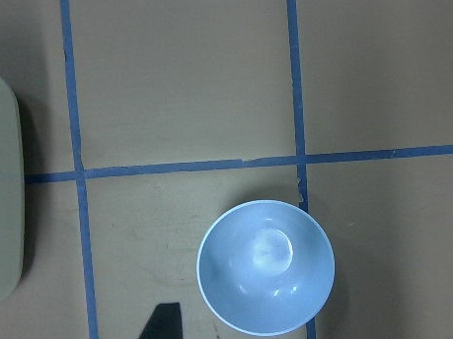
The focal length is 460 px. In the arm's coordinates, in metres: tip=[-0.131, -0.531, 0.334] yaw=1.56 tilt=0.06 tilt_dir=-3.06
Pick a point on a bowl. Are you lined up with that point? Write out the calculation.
Bowl: at (265, 262)
Going straight down, the gripper lands at: (296, 183)
Error right in the image ≈ -0.034 m
Error up in the image ≈ -0.087 m
Image right, in the arm's axes = (cos(yaw), sin(yaw)) = (cos(1.56), sin(1.56)) = (0.011, 1.000)
Image up, in the arm's axes = (-sin(yaw), cos(yaw)) = (-1.000, 0.011)
Move = error right × image right + error up × image up = -0.034 × (0.011, 1.000) + (-0.087) × (-1.000, 0.011) = (0.087, -0.035) m
New position = tip + move = (-0.131, -0.531) + (0.087, -0.035) = (-0.044, -0.566) m
Distance to move = √(0.087² + (-0.035)²) = 0.094 m
Lined up (within 0.02 m)? 0.094 ≥ 0.02, so no
